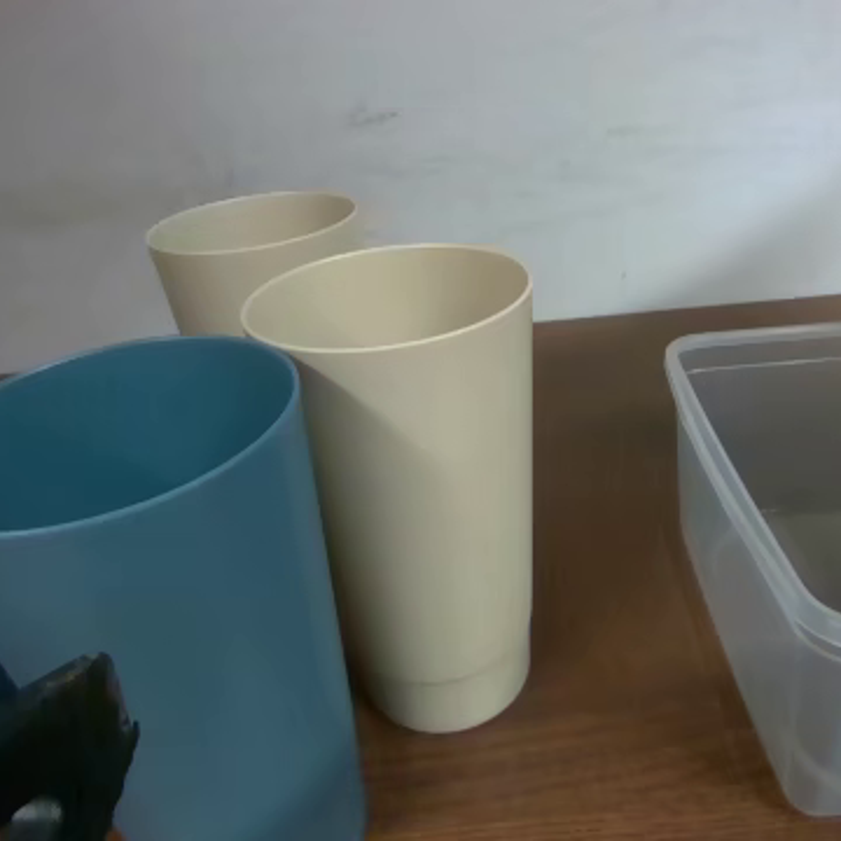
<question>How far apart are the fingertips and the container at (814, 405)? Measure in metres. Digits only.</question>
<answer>0.309</answer>
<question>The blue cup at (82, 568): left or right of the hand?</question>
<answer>left</answer>
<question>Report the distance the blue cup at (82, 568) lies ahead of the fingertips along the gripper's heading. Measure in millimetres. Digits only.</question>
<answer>59</answer>
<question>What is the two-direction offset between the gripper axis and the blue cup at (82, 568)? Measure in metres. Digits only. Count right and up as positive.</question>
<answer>-0.088, -0.026</answer>
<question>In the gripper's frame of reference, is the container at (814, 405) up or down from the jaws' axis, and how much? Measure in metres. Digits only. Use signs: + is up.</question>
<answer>-0.079</answer>
